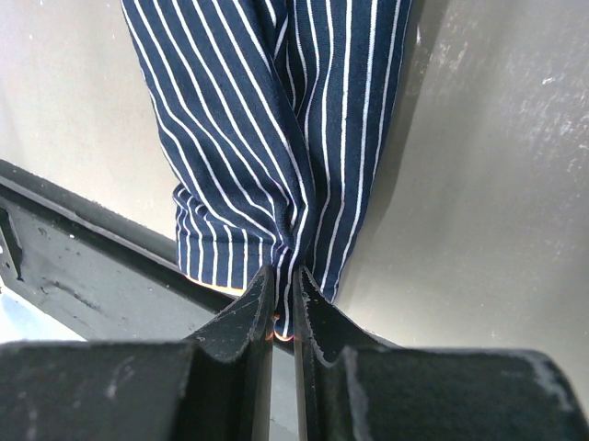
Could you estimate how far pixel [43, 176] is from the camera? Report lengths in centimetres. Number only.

24.4

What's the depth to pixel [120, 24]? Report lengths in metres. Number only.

0.158

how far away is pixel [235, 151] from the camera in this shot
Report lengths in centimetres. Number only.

12.8

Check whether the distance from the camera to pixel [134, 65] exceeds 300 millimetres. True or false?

False

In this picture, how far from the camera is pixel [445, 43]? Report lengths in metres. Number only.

0.105

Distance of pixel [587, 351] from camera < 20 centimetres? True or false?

True

